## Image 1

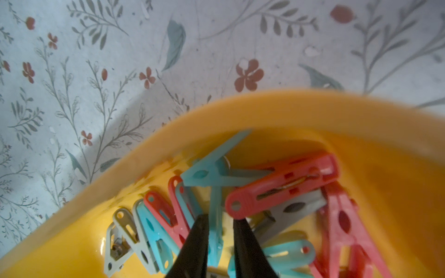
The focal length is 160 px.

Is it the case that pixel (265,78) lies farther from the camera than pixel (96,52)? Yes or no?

No

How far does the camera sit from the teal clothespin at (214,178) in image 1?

9 cm

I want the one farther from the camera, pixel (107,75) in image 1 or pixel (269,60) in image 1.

Pixel (107,75) in image 1

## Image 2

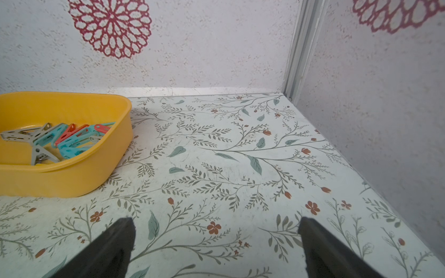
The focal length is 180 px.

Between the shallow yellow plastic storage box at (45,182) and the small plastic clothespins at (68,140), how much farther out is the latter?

9 cm

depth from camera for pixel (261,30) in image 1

8 cm

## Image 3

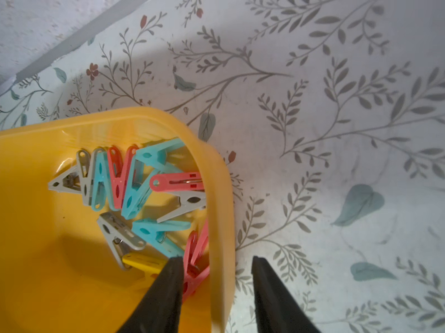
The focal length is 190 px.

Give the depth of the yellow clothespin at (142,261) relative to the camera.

17 cm

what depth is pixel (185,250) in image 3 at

16 cm

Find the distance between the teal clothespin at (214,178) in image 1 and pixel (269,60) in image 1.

7 cm

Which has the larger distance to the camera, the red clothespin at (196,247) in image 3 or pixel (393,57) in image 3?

The red clothespin at (196,247) in image 3

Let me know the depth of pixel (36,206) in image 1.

19 cm

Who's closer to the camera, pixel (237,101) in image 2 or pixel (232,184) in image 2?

Pixel (232,184) in image 2

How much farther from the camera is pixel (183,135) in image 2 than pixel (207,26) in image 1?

25 cm

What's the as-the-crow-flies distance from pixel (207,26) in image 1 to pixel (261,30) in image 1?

3 cm

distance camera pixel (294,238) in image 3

14 cm

